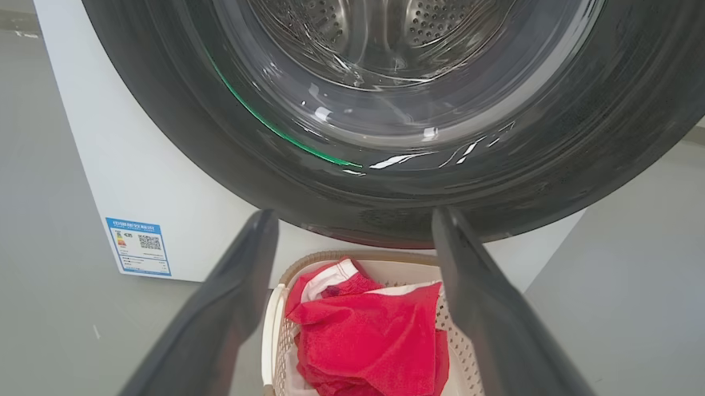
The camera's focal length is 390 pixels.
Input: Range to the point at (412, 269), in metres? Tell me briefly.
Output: The point at (412, 269) appears at a camera distance of 0.546 metres.
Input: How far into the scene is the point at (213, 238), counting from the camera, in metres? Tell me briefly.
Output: The range from the camera to the point at (213, 238) is 0.531 metres.
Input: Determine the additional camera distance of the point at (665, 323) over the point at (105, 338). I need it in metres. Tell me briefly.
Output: The front-to-back separation from the point at (105, 338) back to the point at (665, 323) is 0.324 metres.
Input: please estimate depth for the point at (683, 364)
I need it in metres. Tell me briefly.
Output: From the lens, the point at (683, 364) is about 0.751 metres away.
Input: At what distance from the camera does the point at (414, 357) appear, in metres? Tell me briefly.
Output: The point at (414, 357) appears at a camera distance of 0.426 metres.
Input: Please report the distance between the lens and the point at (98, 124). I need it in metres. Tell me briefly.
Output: The point at (98, 124) is at a depth of 0.412 metres.
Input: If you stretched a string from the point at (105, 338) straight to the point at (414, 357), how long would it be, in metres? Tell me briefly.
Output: The real-world distance between the point at (105, 338) and the point at (414, 357) is approximately 0.395 metres.
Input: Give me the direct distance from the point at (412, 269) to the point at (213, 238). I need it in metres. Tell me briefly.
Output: A string stretched from the point at (412, 269) to the point at (213, 238) would measure 0.279 metres.
